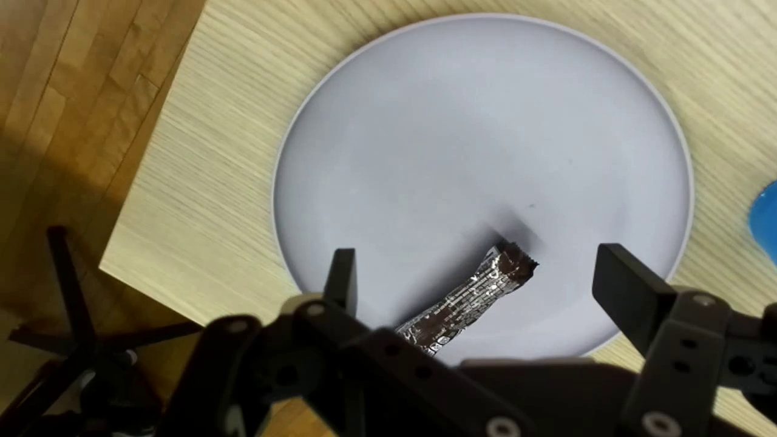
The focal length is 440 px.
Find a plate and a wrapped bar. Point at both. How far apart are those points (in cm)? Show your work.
Plate: at (424, 151), depth ≈ 28.1 cm
Wrapped bar: at (462, 306), depth ≈ 30.0 cm
Gap across the image ≈ 10.6 cm
Depth gap = 30.0 − 28.1 = 1.9 cm
Total distance = √(gap across the image² + depth gap²) = √(10.6² + 1.9²) = 10.8 cm
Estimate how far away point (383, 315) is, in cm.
34.4
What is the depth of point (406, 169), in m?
0.288
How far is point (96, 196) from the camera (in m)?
1.231
